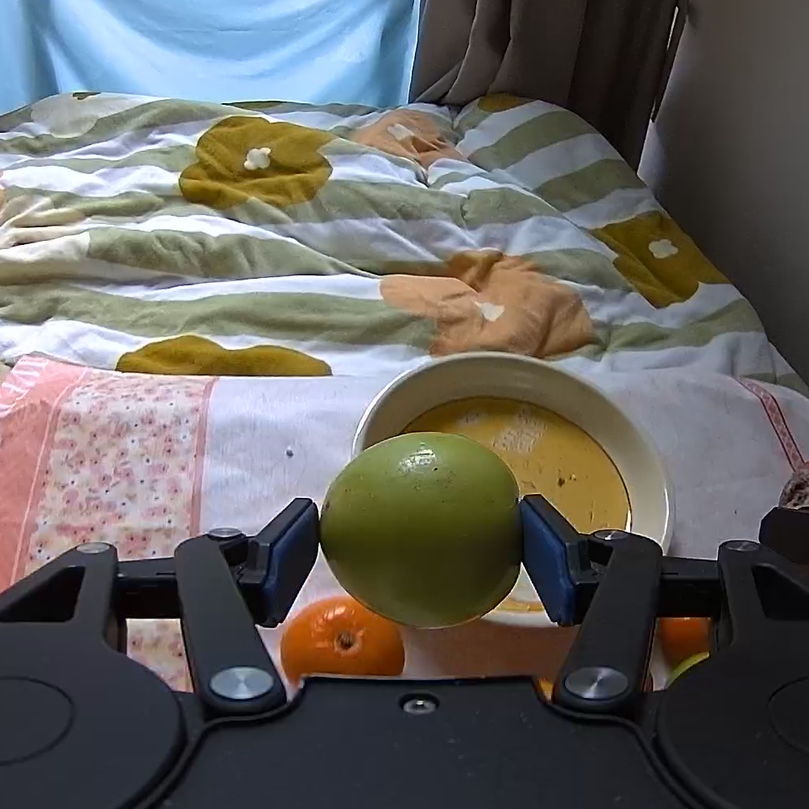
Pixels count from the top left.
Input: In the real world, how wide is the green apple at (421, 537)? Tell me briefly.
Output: About 1.9 inches.
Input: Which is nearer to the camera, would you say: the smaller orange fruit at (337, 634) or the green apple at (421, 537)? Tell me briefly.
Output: the green apple
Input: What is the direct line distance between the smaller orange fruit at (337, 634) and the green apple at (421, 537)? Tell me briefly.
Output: Estimated: 6.0 inches.
